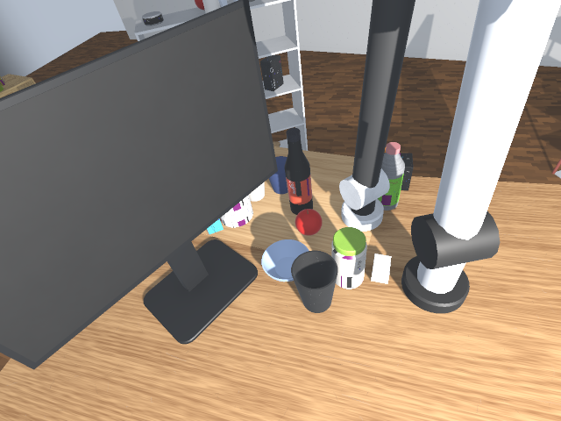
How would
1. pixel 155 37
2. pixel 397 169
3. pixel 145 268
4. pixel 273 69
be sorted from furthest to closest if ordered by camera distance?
pixel 273 69
pixel 397 169
pixel 145 268
pixel 155 37

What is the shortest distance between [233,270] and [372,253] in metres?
0.316

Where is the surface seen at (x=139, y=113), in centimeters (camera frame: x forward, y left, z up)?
(45.0, 19.6, 13.5)

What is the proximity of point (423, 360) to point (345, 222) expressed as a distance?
1.091 feet

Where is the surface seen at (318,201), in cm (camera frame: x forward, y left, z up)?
(86.2, -10.2, 2.5)

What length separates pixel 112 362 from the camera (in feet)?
2.059

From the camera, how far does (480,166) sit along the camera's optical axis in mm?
410

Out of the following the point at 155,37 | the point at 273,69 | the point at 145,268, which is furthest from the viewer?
the point at 273,69

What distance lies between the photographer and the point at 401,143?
2.321 meters

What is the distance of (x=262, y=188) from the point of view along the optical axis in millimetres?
870

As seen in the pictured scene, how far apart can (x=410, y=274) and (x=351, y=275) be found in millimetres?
118

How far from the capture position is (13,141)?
1.170 ft

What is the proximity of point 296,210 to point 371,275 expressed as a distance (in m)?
0.247

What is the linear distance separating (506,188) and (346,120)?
1.934 metres

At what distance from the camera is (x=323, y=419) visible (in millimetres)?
518

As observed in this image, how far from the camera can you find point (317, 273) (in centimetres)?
65.1

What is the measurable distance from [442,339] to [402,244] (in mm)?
219

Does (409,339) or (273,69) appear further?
(273,69)

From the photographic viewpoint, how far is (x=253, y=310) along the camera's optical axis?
26.25 inches

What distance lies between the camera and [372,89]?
1.731ft

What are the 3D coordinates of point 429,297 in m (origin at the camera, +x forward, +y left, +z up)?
(0.600, -0.278, -0.162)

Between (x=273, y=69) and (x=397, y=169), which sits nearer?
(x=397, y=169)
